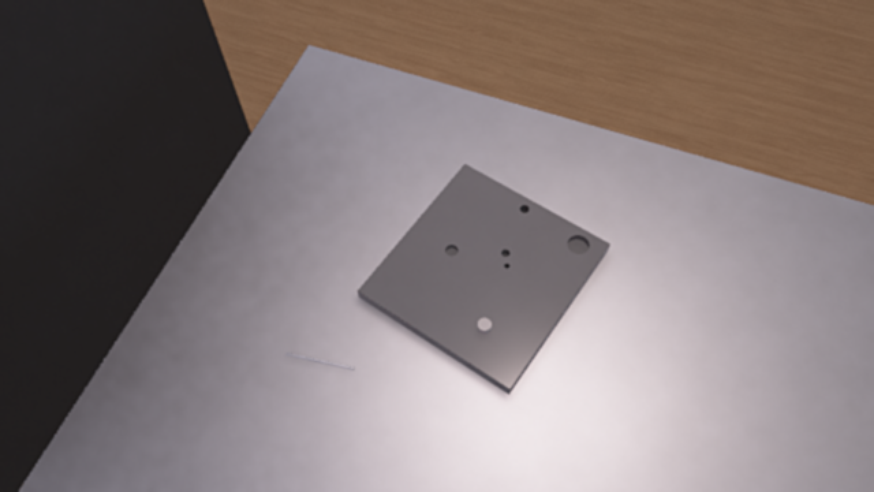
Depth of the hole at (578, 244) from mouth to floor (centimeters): 1cm
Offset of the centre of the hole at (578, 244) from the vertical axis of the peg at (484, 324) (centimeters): 15cm
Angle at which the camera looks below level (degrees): 59°
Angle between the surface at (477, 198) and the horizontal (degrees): 0°
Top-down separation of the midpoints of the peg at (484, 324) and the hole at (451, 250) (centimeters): 10cm
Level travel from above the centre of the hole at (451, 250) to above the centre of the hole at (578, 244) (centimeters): 14cm
